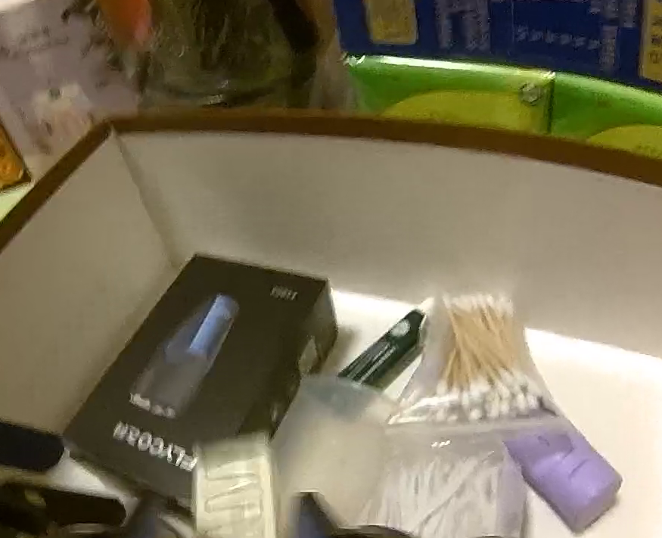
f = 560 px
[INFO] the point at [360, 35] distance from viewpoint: 33.7 cm
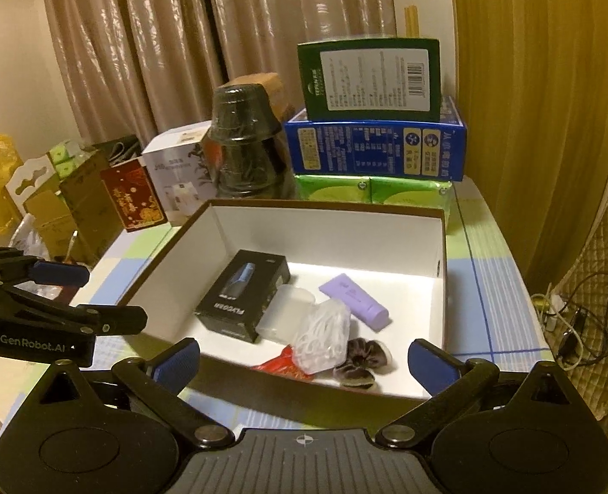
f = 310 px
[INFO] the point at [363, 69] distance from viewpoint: 39.7 cm
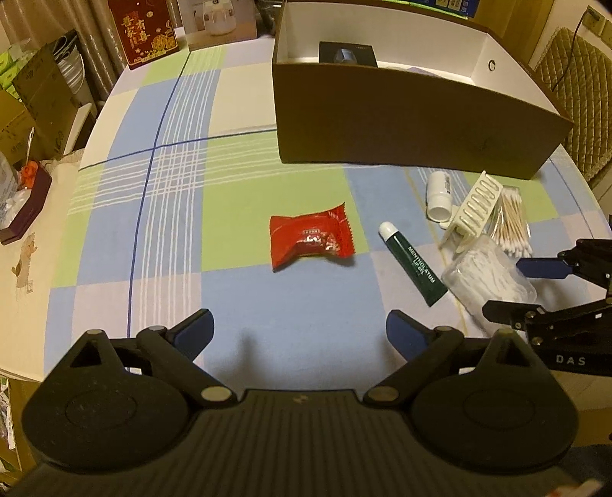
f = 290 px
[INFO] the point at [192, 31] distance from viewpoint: 38.7 cm
